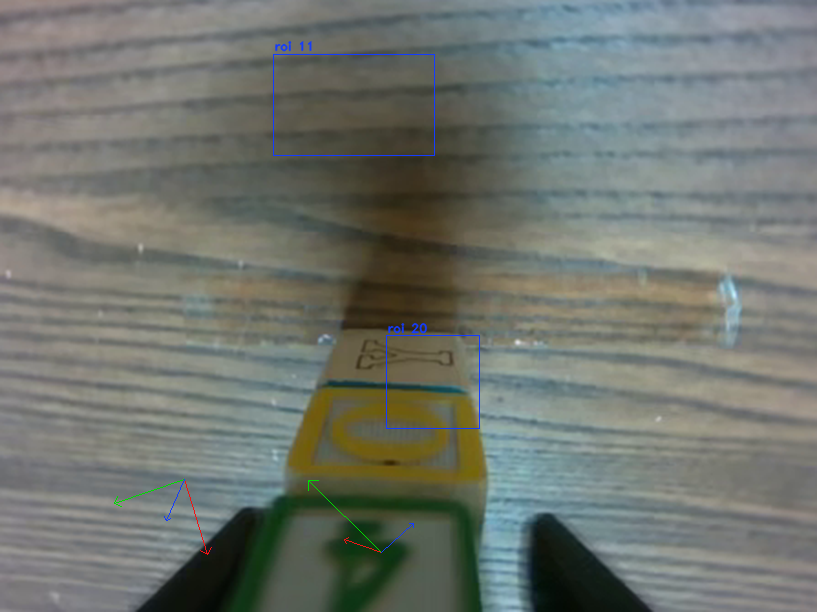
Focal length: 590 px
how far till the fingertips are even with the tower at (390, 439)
0.3 in

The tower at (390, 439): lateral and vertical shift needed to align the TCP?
0.2 in left; 0.6 in up

